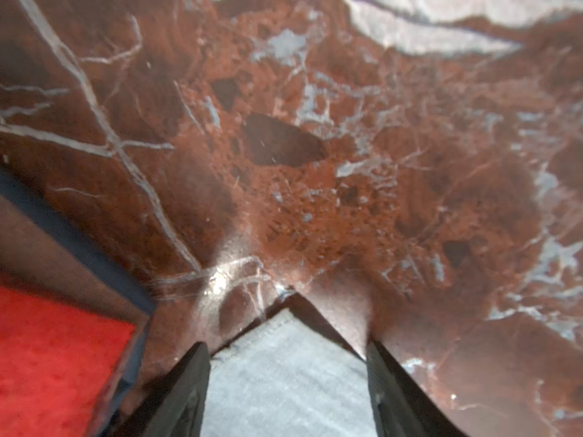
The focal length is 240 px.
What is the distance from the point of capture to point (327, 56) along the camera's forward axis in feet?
0.235

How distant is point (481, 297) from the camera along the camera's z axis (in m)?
0.085

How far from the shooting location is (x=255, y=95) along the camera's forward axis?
0.077m

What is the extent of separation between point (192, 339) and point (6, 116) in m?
0.106

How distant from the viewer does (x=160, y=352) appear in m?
0.110

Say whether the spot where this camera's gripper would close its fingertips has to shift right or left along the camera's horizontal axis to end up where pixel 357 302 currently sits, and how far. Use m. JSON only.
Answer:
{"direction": "right", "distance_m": 0.027}

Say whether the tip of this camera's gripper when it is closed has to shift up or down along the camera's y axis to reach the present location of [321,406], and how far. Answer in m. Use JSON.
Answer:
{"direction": "down", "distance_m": 0.025}

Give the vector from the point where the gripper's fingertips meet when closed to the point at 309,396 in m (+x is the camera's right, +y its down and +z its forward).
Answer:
(0.010, 0.021, 0.011)

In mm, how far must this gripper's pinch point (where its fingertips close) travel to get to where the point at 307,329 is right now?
13

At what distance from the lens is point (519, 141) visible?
0.072m

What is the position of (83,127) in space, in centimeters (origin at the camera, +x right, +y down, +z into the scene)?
(-7.4, -3.0, 8.6)

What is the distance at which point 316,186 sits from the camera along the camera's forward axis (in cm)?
8.2

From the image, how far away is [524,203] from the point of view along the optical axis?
0.249ft

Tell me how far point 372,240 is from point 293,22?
67 millimetres

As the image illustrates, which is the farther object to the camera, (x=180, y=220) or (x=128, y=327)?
(x=180, y=220)

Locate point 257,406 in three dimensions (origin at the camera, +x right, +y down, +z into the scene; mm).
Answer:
(-15, 78, 109)

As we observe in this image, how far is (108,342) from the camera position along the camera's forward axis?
60 mm

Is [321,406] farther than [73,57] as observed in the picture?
Yes

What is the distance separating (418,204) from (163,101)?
0.294 feet

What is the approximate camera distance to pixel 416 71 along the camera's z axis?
70 millimetres

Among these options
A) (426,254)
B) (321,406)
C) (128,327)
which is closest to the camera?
(128,327)

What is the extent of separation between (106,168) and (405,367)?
0.133m

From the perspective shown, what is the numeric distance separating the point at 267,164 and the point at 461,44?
0.063 meters

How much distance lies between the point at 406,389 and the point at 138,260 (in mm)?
103

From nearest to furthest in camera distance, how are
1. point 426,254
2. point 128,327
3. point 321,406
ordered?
point 128,327, point 426,254, point 321,406

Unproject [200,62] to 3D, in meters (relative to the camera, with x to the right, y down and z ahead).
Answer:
(-0.028, -0.046, 0.076)

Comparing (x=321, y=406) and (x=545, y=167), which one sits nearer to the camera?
(x=545, y=167)
